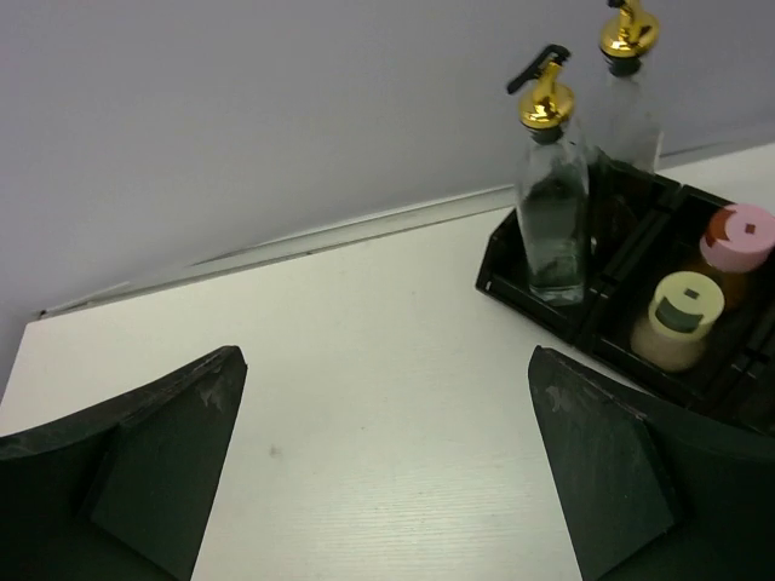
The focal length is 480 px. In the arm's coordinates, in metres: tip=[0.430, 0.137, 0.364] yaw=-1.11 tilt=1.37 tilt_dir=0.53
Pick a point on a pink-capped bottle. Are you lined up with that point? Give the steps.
Pink-capped bottle: at (738, 239)
Going straight down, the gripper lands at: (507, 485)
Offset right in the image ≈ 0.211 m
Offset up in the image ≈ 0.162 m
Image right, in the arm's axes = (cos(yaw), sin(yaw)) = (cos(-1.11), sin(-1.11)) = (0.445, -0.896)
Image up, in the arm's axes = (-sin(yaw), cos(yaw)) = (0.896, 0.445)
Move = offset right × image right + offset up × image up = 0.211 × (0.445, -0.896) + 0.162 × (0.896, 0.445) = (0.239, -0.117) m
Goal = tip + move = (0.430, 0.137) + (0.239, -0.117) = (0.669, 0.020) m
Length of the move = √(0.239² + (-0.117)²) = 0.266 m
Lined up (within 0.02 m)? 0.266 ≥ 0.02, so no
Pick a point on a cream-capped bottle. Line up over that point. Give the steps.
Cream-capped bottle: at (684, 315)
Going straight down, the gripper lands at: (507, 485)
Offset right in the image ≈ 0.158 m
Offset up in the image ≈ 0.105 m
Image right, in the arm's axes = (cos(yaw), sin(yaw)) = (cos(-1.11), sin(-1.11)) = (0.445, -0.896)
Image up, in the arm's axes = (-sin(yaw), cos(yaw)) = (0.896, 0.445)
Move = offset right × image right + offset up × image up = 0.158 × (0.445, -0.896) + 0.105 × (0.896, 0.445) = (0.164, -0.095) m
Goal = tip + move = (0.430, 0.137) + (0.164, -0.095) = (0.594, 0.042) m
Length of the move = √(0.164² + (-0.095)²) = 0.190 m
Lined up before the move (within 0.02 m)? 0.190 ≥ 0.02, so no
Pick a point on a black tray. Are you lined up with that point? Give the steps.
Black tray: at (509, 272)
Going straight down, the gripper lands at: (507, 485)
Offset right in the image ≈ 0.030 m
Offset up in the image ≈ 0.213 m
Image right, in the arm's axes = (cos(yaw), sin(yaw)) = (cos(-1.11), sin(-1.11)) = (0.445, -0.896)
Image up, in the arm's axes = (-sin(yaw), cos(yaw)) = (0.896, 0.445)
Move = offset right × image right + offset up × image up = 0.030 × (0.445, -0.896) + 0.213 × (0.896, 0.445) = (0.204, 0.068) m
Goal = tip + move = (0.430, 0.137) + (0.204, 0.068) = (0.634, 0.205) m
Length of the move = √(0.204² + 0.068²) = 0.215 m
Lined up (within 0.02 m)? 0.215 ≥ 0.02, so no
